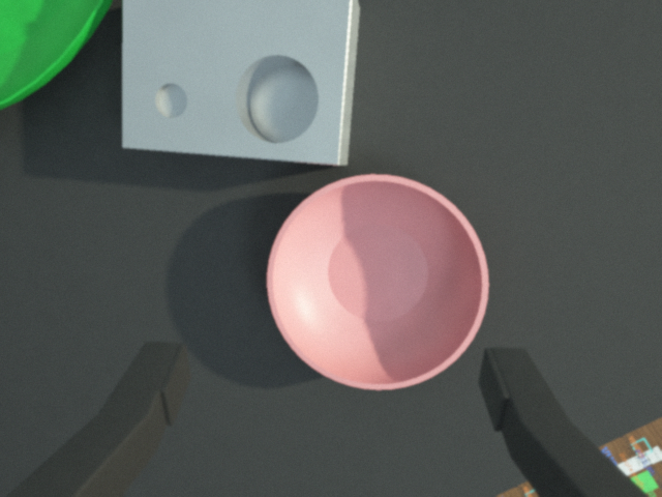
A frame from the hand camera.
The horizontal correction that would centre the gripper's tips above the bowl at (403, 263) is 1.3cm.
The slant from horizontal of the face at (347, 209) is 34 deg.
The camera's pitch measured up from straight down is 12 deg.
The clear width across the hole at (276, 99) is 4.0cm.
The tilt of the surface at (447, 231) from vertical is 47 deg.
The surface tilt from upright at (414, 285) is 90 deg.
